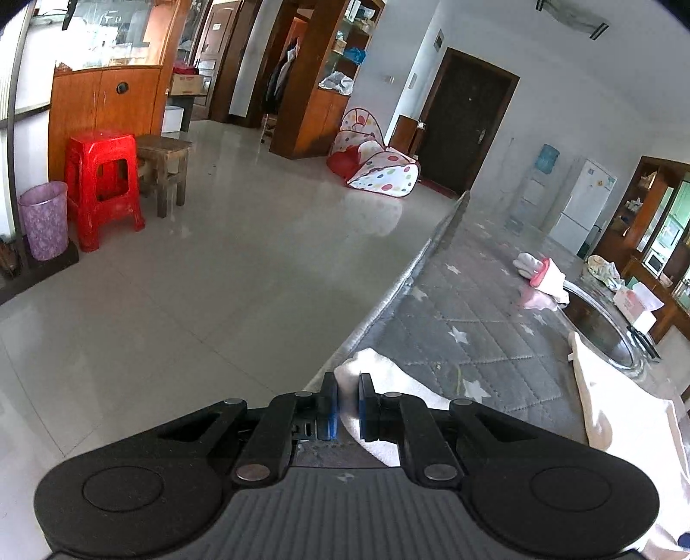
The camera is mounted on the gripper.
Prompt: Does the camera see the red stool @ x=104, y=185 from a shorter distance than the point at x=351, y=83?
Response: yes

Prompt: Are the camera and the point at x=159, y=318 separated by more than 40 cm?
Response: yes

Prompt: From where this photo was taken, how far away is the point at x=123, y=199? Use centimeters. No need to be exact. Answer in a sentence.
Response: The point at x=123, y=199 sits 116 cm from the camera.

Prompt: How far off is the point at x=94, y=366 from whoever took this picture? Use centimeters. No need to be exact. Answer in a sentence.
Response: The range from the camera to the point at x=94, y=366 is 78 cm.

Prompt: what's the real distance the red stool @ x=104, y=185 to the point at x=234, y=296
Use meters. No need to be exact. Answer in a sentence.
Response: The distance of the red stool @ x=104, y=185 from the point at x=234, y=296 is about 0.85 m.

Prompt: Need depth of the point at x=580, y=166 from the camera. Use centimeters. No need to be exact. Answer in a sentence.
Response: The distance between the lens and the point at x=580, y=166 is 298 cm.

